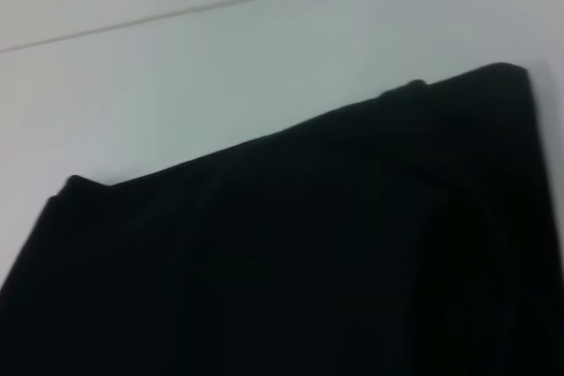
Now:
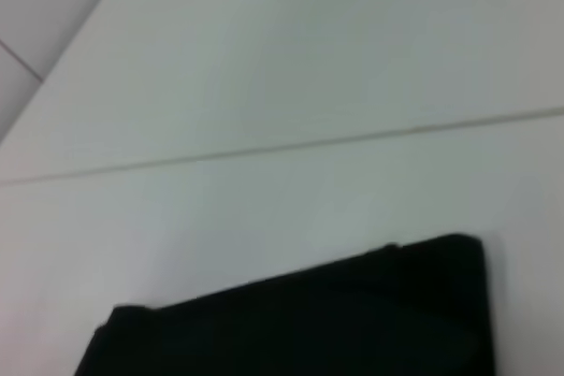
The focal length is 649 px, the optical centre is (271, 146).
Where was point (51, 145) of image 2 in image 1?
[4, 16]
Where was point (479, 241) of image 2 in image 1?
[525, 71]
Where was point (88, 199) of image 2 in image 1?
[50, 69]
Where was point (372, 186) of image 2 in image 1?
[385, 24]
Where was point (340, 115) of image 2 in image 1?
out of view
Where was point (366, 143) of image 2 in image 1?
out of view
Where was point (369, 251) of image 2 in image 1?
[386, 95]
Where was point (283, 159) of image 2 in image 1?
[275, 5]
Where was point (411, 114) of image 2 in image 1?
out of view
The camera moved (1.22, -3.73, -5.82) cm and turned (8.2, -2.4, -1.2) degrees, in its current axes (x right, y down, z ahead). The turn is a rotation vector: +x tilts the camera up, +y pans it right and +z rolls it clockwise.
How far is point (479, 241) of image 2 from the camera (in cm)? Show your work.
Match in image 1: (525, 71)
Lens distortion: small
With the camera's turn undone = (525, 71) rotated by (-8.2, 2.4, 1.2) degrees = (556, 169)
Parallax in x = 556 - 479 = 77 px
Pixels from centre = 556 - 271 = 285 px
Depth = (focal length · move right - pixels from centre · move ahead) / parallax = (649 · 1.22 - 285 · (-5.82)) / 77 = (791.78 - (-1658.7)) / 77 = 2450.48 / 77 = 31.8 cm
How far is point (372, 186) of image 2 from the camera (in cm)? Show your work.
Match in image 1: (385, 24)
Lens distortion: small
With the camera's turn undone = (385, 24) rotated by (-8.2, 2.4, 1.2) degrees = (413, 120)
Parallax in y = 120 - 186 = -66 px
Pixels from centre = 120 - 146 = -26 px
Depth = (focal length · move down - pixels from centre · move ahead) / parallax = (649 · (-3.73) - (-26) · (-5.82)) / (-66) = (-2420.77 - 151.32) / (-66) = -2572.09 / (-66) = 39.0 cm
